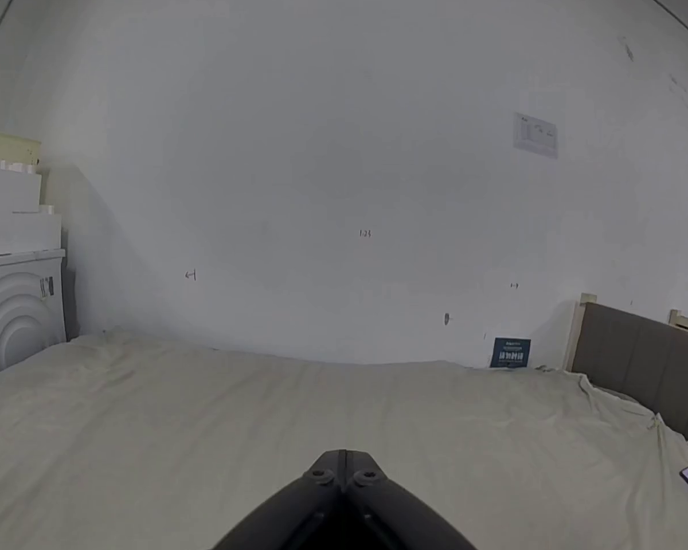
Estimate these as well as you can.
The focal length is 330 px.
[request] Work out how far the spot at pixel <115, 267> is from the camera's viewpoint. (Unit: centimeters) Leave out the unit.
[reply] 115.5
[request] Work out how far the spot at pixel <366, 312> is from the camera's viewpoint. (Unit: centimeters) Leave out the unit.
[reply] 117.8
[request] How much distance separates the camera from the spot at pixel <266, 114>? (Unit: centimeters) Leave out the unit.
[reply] 111.8
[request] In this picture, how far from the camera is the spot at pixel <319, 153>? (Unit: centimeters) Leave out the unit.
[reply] 113.4
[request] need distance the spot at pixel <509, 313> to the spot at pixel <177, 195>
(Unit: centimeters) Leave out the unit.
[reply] 138.4
